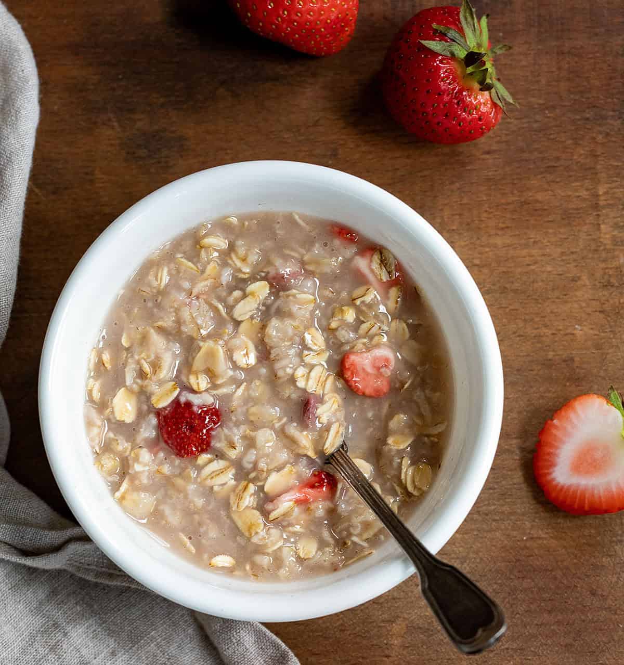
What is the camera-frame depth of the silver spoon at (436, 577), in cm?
55.4
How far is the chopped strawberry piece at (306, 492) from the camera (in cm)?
59.4
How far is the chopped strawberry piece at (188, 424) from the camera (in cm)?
59.1
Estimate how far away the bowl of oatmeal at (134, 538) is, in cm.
59.5
